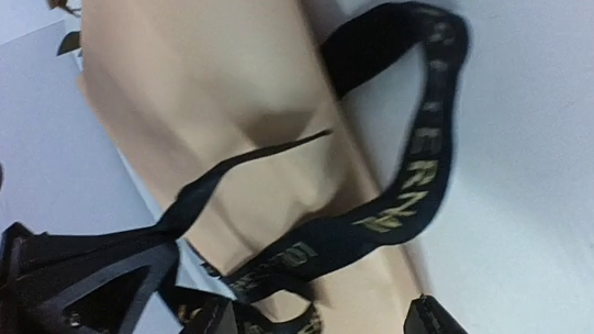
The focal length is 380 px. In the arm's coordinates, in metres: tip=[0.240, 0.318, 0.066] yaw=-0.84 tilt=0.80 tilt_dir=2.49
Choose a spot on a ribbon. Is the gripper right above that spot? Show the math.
Ribbon: at (415, 180)
Going straight down, the gripper lands at: (454, 191)
Error right in the image ~ 0.001 m
Error up in the image ~ 0.028 m
Image right, in the arm's axes = (cos(yaw), sin(yaw)) = (cos(-0.84), sin(-0.84)) = (0.667, -0.745)
Image up, in the arm's axes = (-sin(yaw), cos(yaw)) = (0.745, 0.667)
Move = error right * image right + error up * image up = 0.001 * (0.667, -0.745) + 0.028 * (0.745, 0.667) = (0.022, 0.018) m
Target = tip + move = (0.240, 0.318) + (0.022, 0.018) = (0.262, 0.336) m
Length of the move = sqrt(0.022**2 + 0.018**2) = 0.028 m
Lined up (within 0.02 m)? 0.028 >= 0.02, so no
